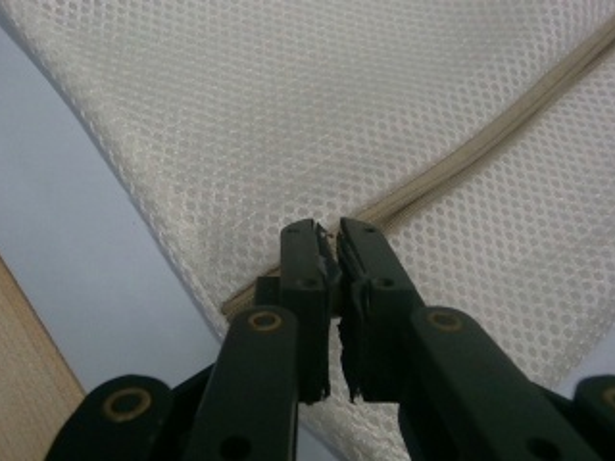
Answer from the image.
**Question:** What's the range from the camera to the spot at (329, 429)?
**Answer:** roughly 9cm

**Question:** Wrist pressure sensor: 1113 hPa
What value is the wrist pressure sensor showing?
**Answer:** 1113 hPa

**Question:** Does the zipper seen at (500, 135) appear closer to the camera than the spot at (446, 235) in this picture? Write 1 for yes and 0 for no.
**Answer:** 0

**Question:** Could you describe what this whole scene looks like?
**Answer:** A dark gripper reaches in from the bottom of the view over a whitish mesh fabric with a beige zipper strip running diagonally across it. The fabric lies on a pale bluish surface, and a patch of light wood shows at the lower left.

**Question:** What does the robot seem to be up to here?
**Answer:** Working the zipper on a mesh item

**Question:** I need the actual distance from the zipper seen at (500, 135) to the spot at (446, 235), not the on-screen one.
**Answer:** roughly 5cm

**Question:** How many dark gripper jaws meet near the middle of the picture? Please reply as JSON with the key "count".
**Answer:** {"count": 2}

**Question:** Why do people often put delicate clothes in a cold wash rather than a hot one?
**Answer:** To prevent shrinking and fading

